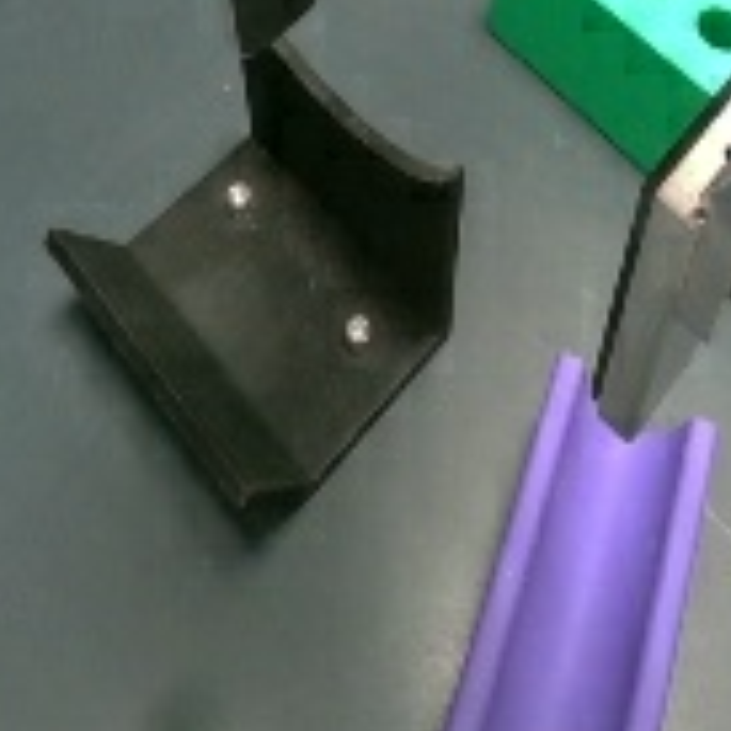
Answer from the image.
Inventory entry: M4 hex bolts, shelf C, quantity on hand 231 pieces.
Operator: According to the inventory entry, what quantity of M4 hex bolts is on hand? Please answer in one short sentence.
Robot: The quantity of M4 hex bolts on hand is 231 pieces.
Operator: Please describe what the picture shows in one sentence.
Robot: The picture shows a black bracket-like part with two shiny fasteners on a dark grey surface, beside a purple channel-shaped piece, a green block and a grey metallic part at the right edge.
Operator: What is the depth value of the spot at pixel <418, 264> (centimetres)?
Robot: 31.9 cm
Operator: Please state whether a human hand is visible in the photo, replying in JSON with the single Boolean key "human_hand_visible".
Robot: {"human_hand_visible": false}
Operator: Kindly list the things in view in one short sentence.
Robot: In view are a black bracket-like part, a purple channel-shaped piece, a green block and a grey metallic part on a dark surface.
